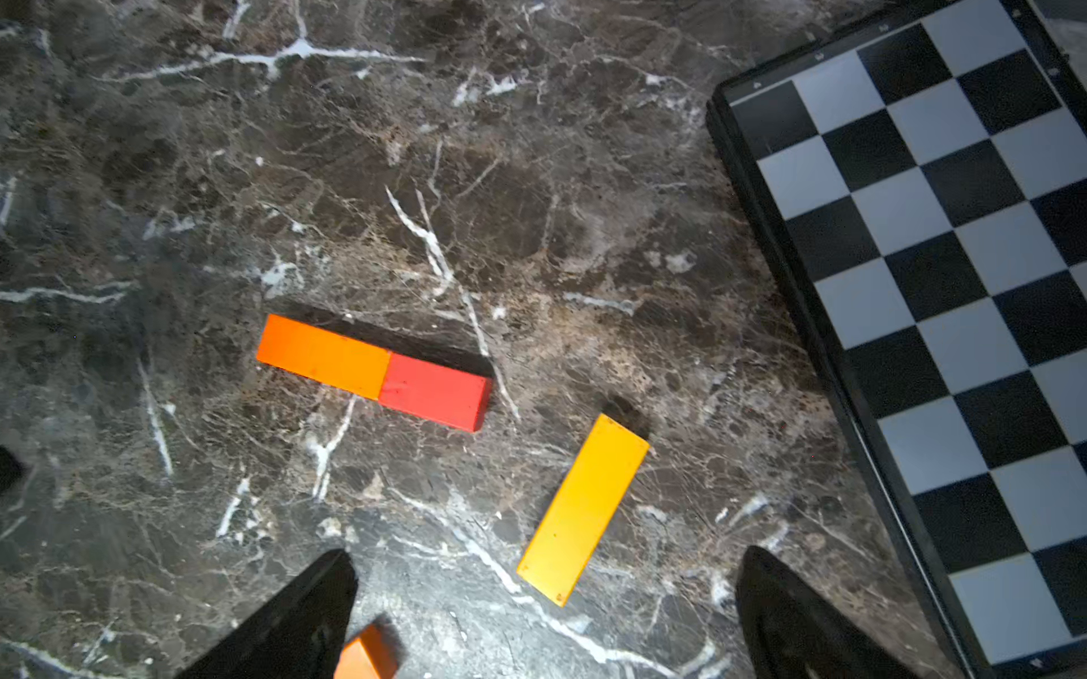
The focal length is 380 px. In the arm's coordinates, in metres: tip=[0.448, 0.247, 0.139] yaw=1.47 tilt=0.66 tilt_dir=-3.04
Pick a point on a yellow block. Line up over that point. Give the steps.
Yellow block: at (581, 507)
Going straight down, the gripper lands at: (572, 491)
Gap right in the image: about 0.005 m
Gap up in the image: about -0.008 m
Image right, in the arm's axes = (cos(yaw), sin(yaw)) = (cos(1.47), sin(1.47)) = (0.101, 0.995)
Image up, in the arm's axes = (-sin(yaw), cos(yaw)) = (-0.995, 0.101)
Move = gap right * image right + gap up * image up = 0.005 * (0.101, 0.995) + (-0.008) * (-0.995, 0.101) = (0.008, 0.004) m
Target = tip + move = (0.448, 0.247) + (0.008, 0.004) = (0.456, 0.251) m
Distance to move = sqrt(0.008^2 + 0.004^2) = 0.009 m
Lined up before moving (within 0.02 m)? 0.009 < 0.02, so yes
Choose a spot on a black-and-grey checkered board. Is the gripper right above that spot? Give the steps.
Black-and-grey checkered board: at (941, 236)
Going straight down, the gripper lands at: (572, 491)
Gap right in the image: about 0.172 m
Gap up in the image: about 0.114 m
Image right, in the arm's axes = (cos(yaw), sin(yaw)) = (cos(1.47), sin(1.47)) = (0.101, 0.995)
Image up, in the arm's axes = (-sin(yaw), cos(yaw)) = (-0.995, 0.101)
Move = gap right * image right + gap up * image up = 0.172 * (0.101, 0.995) + 0.114 * (-0.995, 0.101) = (-0.096, 0.183) m
Target = tip + move = (0.448, 0.247) + (-0.096, 0.183) = (0.352, 0.430) m
Distance to move = sqrt((-0.096)^2 + 0.183^2) = 0.207 m
Lined up (within 0.02 m)? 0.207 >= 0.02, so no
